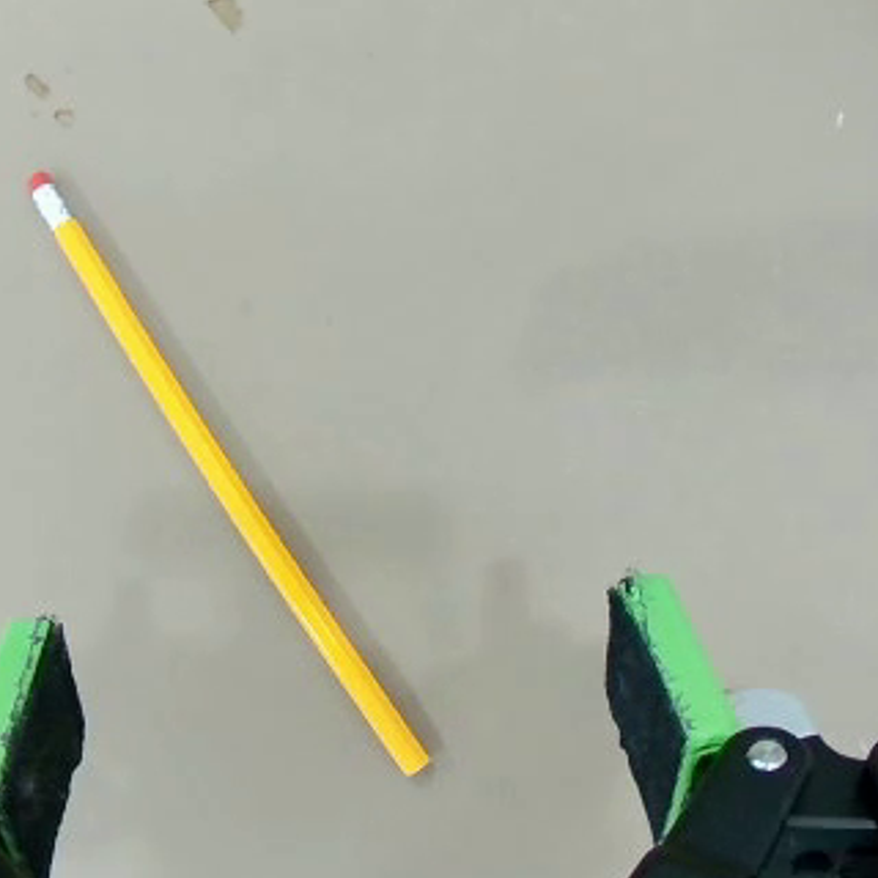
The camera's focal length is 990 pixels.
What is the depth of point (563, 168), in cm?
24.5
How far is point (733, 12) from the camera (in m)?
0.242
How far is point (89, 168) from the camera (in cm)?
26.6
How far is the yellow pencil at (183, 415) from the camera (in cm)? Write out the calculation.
True span ≈ 18.4 cm
Opposite edges: (30, 181), (415, 768)
Span in the image = √((415 − 30)² + (768 − 181)²) = 702 px
Depth = focal length × true span / span in the image = 990 × 18.4 / 702 = 25.9 cm
